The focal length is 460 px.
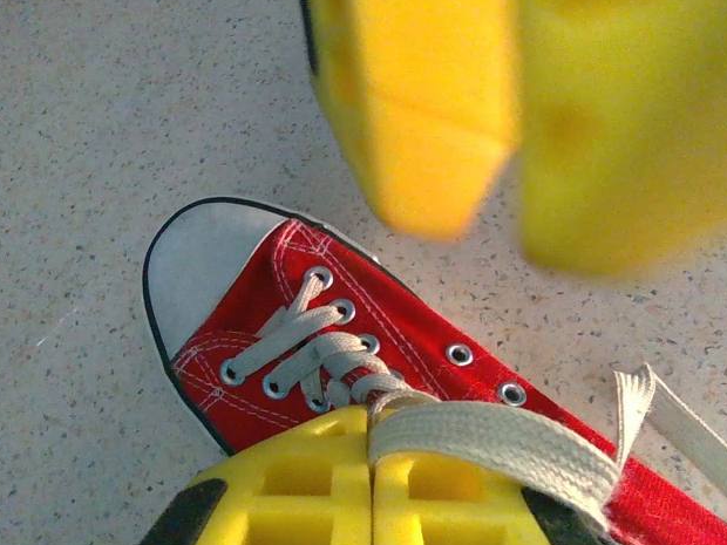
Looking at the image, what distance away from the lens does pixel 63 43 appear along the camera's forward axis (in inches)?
12.71

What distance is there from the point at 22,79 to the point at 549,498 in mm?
402

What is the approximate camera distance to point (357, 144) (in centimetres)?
7.6

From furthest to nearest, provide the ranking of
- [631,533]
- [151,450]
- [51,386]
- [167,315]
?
[51,386] → [151,450] → [167,315] → [631,533]

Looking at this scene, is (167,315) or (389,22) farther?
(167,315)

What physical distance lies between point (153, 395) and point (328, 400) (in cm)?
9.9

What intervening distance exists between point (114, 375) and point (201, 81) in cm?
17.7

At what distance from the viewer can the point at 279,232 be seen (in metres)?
0.167

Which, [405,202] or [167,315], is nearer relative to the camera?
[405,202]

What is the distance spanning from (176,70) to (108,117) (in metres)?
0.051

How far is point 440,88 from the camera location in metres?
0.073

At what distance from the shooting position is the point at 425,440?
0.071m

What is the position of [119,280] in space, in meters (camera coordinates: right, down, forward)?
(-0.123, 0.004, 0.229)

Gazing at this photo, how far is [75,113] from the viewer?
0.950 ft

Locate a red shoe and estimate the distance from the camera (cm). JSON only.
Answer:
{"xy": [414, 329], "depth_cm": 14.7}

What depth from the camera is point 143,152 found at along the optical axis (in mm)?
262

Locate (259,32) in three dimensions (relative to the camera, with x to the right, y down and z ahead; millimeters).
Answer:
(-64, -149, 281)

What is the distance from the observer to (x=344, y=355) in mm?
136
